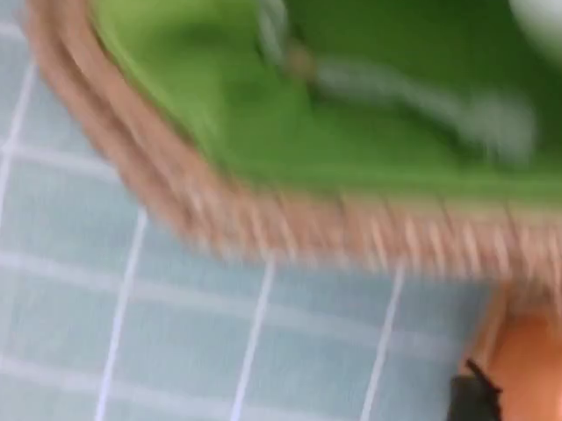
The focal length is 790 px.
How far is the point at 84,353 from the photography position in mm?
301

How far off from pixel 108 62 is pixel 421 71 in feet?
0.435

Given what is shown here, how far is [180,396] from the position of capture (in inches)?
11.83

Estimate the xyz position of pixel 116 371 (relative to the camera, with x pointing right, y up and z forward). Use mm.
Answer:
(-59, -59, 301)

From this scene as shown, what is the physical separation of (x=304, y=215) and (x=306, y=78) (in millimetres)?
113

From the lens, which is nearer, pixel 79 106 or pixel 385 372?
pixel 79 106

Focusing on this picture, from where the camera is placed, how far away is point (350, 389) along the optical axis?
0.299 meters

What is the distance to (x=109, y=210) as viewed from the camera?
0.978 ft

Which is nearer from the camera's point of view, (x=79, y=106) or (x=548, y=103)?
(x=79, y=106)

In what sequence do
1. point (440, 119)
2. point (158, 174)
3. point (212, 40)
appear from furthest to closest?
point (440, 119) → point (212, 40) → point (158, 174)

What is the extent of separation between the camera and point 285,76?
266 mm

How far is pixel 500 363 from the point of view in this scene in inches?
10.03

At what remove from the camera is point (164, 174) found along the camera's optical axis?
18.0cm

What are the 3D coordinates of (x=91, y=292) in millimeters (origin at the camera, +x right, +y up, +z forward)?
(-67, -30, 300)

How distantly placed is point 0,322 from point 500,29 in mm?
208

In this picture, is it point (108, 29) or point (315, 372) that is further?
point (315, 372)

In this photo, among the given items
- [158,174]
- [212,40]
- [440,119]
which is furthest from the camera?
[440,119]

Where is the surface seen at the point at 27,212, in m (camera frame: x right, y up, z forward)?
(-0.089, -0.001, 0.299)

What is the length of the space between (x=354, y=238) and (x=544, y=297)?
0.118 meters

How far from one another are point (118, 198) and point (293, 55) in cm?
8.3

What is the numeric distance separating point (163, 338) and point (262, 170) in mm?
136

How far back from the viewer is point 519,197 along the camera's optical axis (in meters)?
0.173

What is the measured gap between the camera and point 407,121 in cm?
27.7
